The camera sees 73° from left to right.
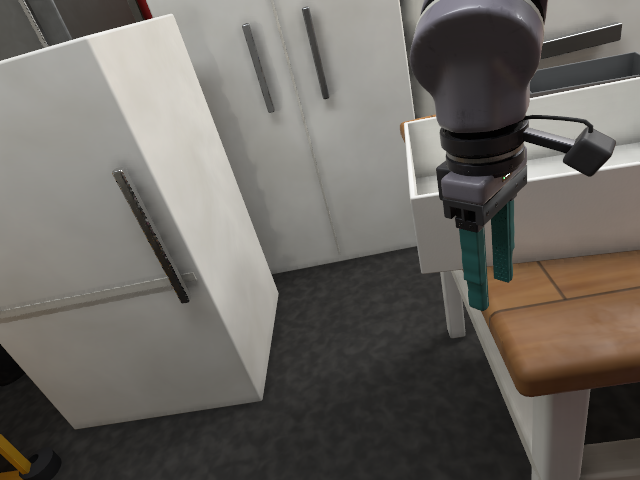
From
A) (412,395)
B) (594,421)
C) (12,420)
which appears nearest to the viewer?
(594,421)

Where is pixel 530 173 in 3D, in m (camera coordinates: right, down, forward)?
(0.417, -0.132, 0.856)

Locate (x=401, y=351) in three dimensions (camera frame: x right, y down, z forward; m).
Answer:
(0.317, 0.433, 1.681)

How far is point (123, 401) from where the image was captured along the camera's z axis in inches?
64.95

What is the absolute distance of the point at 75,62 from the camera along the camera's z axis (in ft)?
3.314

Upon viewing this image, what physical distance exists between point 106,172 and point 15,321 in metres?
0.696

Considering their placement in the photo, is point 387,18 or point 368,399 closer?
point 368,399

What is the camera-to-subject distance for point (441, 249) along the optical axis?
663 mm

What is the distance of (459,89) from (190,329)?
1316 mm

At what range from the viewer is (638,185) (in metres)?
0.568

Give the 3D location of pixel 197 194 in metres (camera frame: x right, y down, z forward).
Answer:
(-0.402, -0.149, 1.421)

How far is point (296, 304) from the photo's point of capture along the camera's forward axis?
6.837 ft

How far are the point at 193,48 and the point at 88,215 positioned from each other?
895mm

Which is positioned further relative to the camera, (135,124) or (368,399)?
(368,399)

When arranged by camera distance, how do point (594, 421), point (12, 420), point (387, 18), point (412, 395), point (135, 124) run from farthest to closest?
point (12, 420) > point (387, 18) > point (412, 395) > point (594, 421) > point (135, 124)

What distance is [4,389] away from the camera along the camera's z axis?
2082 mm

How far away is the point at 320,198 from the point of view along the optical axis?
2102 millimetres

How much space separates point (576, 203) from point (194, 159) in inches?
46.40

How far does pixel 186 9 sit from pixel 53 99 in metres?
0.846

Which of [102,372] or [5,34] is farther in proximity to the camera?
[5,34]

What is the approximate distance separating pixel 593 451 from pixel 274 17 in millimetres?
1685

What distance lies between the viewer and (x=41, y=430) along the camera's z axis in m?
1.795

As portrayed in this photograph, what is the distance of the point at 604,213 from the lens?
596 millimetres
